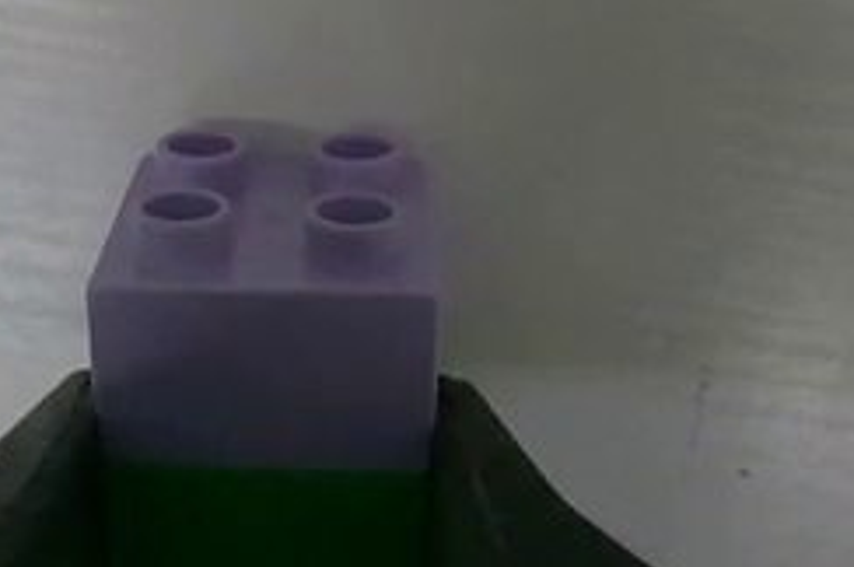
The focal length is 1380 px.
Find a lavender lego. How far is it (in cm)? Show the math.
Position in the image: (267, 281)
Edges: (89, 293), (439, 302)
Size in pixels = √((439 − 89)² + (302 − 293)²) = 350 px
True size ≈ 3.1 cm
Distance = focal length × true size ÷ size in pixels = 1380 × 3.1 ÷ 350 = 12.2 cm
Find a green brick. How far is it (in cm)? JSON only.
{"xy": [288, 551], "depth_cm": 13.3}
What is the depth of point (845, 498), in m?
0.16
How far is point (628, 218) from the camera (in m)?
0.15
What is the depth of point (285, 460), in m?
0.13
